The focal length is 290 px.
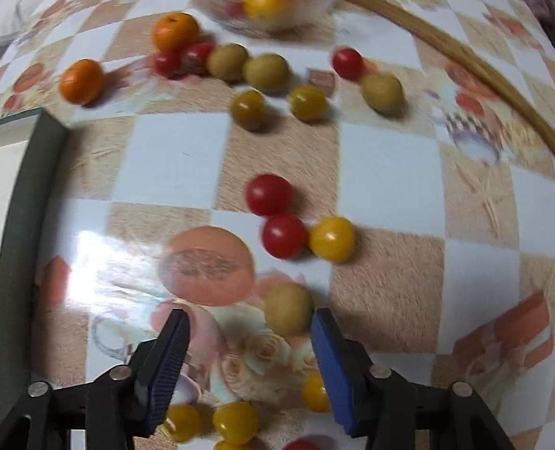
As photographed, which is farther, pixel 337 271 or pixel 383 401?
pixel 337 271

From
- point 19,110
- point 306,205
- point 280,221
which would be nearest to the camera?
point 280,221

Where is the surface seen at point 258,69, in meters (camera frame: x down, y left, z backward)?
(-0.091, 0.009, -0.154)

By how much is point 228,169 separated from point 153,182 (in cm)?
4.5

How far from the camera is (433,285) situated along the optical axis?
141 millimetres

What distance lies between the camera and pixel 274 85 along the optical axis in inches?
6.28

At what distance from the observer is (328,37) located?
18.6 cm

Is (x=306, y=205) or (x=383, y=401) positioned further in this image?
(x=306, y=205)

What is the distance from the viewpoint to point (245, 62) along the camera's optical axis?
16.1cm

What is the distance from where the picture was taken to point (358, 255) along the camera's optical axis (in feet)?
0.48

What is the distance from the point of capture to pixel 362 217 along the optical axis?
0.496ft

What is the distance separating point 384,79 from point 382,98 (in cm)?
1.3

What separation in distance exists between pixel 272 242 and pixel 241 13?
153 mm

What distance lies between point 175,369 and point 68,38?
0.34 metres

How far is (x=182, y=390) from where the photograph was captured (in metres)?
0.13

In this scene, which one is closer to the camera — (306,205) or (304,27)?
(306,205)

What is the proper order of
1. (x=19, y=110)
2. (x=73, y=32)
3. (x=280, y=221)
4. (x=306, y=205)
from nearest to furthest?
(x=280, y=221) < (x=306, y=205) < (x=19, y=110) < (x=73, y=32)

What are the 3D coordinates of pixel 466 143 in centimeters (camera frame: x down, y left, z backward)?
(-5.6, -12.8, -16.2)

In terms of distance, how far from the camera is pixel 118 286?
14.4cm

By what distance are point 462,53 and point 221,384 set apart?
29.1cm

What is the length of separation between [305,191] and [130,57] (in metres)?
0.18

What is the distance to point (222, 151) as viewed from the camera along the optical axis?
0.16 m

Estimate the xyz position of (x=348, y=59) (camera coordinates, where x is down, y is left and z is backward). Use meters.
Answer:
(-0.105, -0.047, -0.159)
